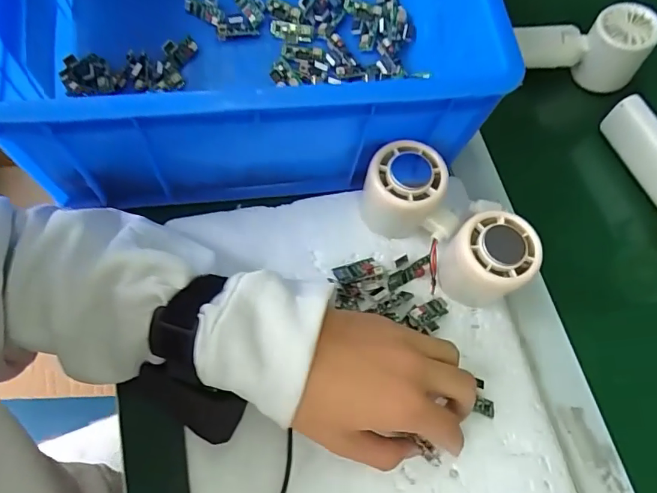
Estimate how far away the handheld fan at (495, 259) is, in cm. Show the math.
Endpoints: (437, 260), (542, 260)
True size ≈ 7.6 cm
Apparent size = 542 - 437 = 105 px
Focal length ≈ 460 px
Distance = focal length * true size / apparent size = 460 * 7.6 / 105 = 33.3 cm
